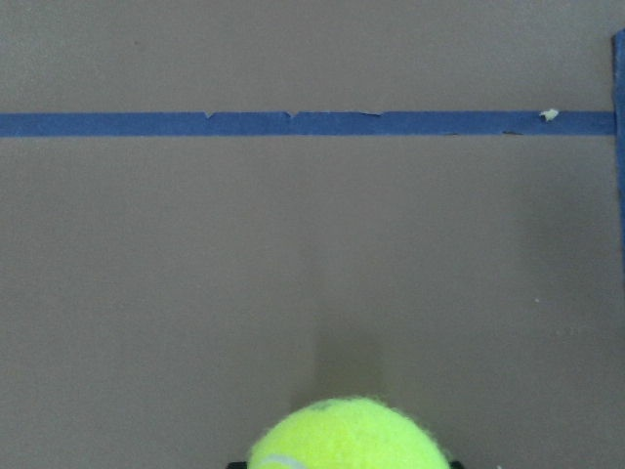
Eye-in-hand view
Distance from the spot at (14, 396) to the spot at (334, 94) in metres? Round it.
approx. 0.17 m
What's the camera depth reading for the spot at (394, 303) in metres? Round it.
approx. 0.18 m
Say the depth of the spot at (334, 94). Measure in metres. Round it.
approx. 0.18 m
How far from the spot at (431, 187) is the spot at (394, 303) in metres? Round it.
approx. 0.05 m
In this picture, how far from the camera is the spot at (229, 263) in metres? Round it.
approx. 0.18 m
